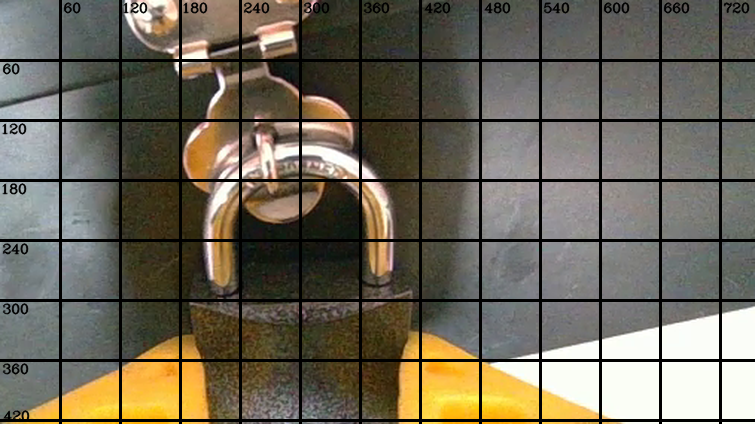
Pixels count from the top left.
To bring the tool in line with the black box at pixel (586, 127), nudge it right.
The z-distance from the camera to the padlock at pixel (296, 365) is 3in.
